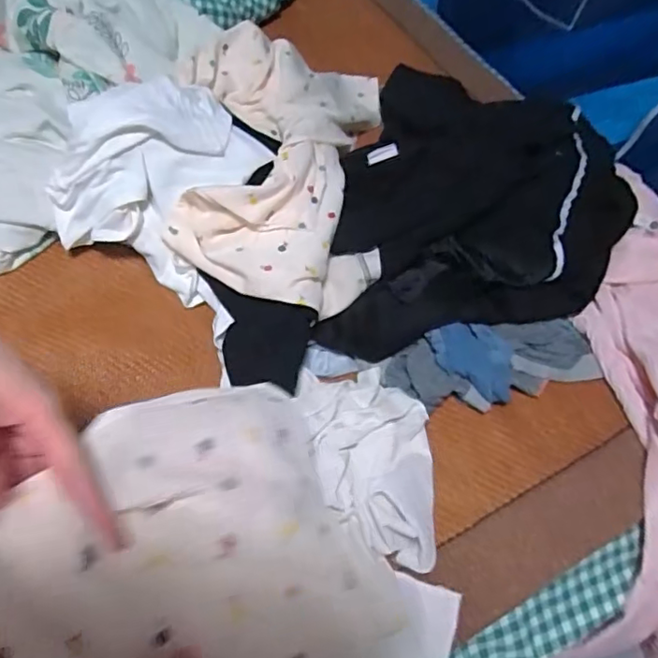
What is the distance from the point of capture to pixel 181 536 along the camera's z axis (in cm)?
35.1

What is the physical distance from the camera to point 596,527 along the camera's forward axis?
25.19 inches

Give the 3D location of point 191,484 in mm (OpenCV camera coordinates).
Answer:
(-90, 100, 366)

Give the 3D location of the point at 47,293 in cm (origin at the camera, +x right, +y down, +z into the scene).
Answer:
(-34.3, -4.3, 65.1)

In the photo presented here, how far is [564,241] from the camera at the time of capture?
747 millimetres

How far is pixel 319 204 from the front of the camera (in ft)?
2.169

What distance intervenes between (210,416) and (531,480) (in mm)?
390

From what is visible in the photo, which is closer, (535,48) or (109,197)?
(109,197)

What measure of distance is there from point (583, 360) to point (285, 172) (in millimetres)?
421

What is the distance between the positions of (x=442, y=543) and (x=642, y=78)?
94.0 cm

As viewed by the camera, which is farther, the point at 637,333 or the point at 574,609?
the point at 637,333

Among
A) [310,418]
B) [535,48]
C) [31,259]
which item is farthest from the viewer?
[535,48]

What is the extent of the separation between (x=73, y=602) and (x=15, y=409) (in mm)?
106

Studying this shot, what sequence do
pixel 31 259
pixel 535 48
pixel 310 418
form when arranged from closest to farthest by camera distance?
pixel 310 418, pixel 31 259, pixel 535 48

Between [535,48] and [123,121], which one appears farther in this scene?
[535,48]

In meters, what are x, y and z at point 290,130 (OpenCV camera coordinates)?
(-0.051, -0.256, 0.714)

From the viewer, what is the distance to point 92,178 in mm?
632

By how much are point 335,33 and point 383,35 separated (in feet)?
0.312

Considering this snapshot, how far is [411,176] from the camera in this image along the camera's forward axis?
0.698m

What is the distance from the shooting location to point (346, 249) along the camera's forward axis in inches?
26.09

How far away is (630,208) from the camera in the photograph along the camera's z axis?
0.771m

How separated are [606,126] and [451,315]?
718mm

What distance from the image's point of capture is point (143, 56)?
75.4 cm
